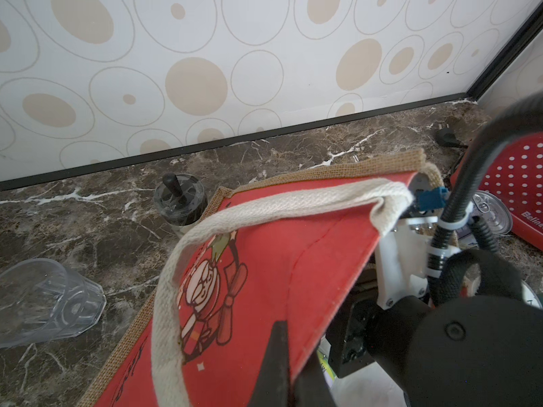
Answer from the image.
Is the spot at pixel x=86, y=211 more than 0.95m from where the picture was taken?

nope

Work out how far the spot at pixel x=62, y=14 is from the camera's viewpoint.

0.300m

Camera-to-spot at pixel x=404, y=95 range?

0.585m

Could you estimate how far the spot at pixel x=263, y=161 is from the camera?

0.473m

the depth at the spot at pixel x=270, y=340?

0.081m

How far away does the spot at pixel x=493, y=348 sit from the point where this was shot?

0.071m

